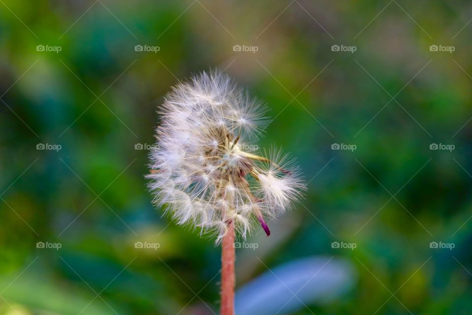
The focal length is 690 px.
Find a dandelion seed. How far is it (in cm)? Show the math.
Pixel: (218, 161)
Endpoints: (178, 84), (268, 235)
Size in the image = √((268 - 178)² + (235 - 84)²) = 176 px
Physical size ≈ 3.8 cm
Depth = focal length × physical size / size in the image = 690 × 3.8 / 176 = 14.9 cm
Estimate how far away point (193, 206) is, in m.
0.15
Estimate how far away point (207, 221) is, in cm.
14.3
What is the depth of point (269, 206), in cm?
14.5
